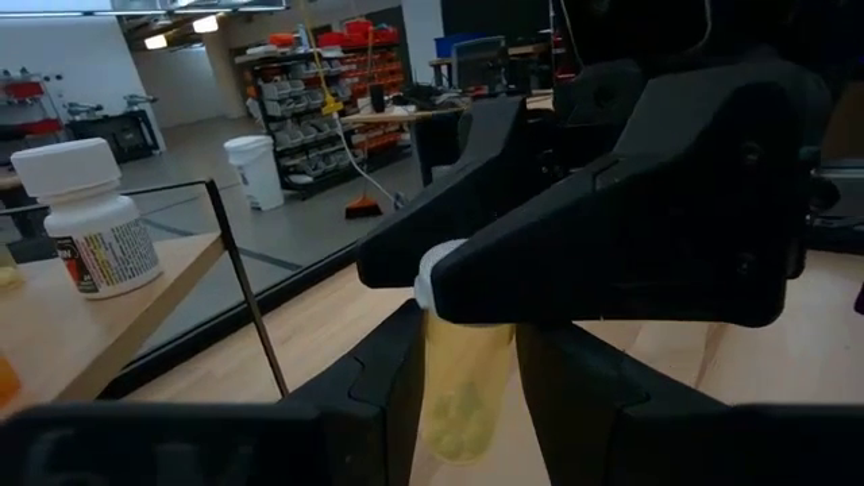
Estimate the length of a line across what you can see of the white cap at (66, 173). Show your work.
Real size ≈ 1.8 cm
Edges: (61, 144), (70, 190)
Size in the image = √((70 - 61)² + (190 - 144)²) = 47 px
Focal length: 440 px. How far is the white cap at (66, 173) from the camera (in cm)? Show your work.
Depth = focal length · real size / size in the image = 440 · 1.8 / 47 = 16.9 cm
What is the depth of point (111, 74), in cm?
441.6
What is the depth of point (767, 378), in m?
0.290
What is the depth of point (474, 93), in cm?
248.1
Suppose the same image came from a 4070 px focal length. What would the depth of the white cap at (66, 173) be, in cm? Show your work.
Depth = focal length · real size / size in the image = 4070 · 1.8 / 47 = 155.9 cm
